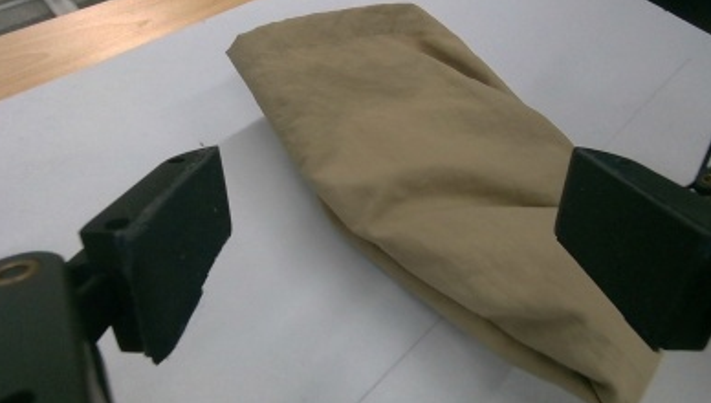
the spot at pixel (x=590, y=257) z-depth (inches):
3
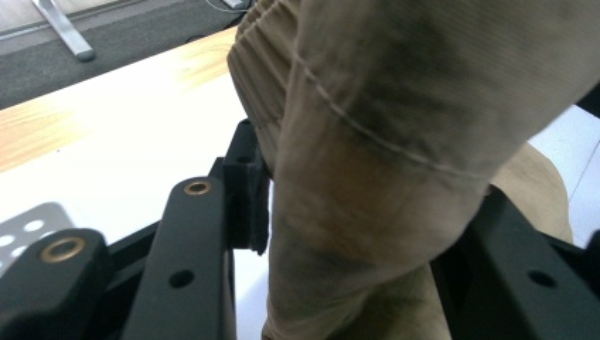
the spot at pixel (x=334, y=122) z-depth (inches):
2
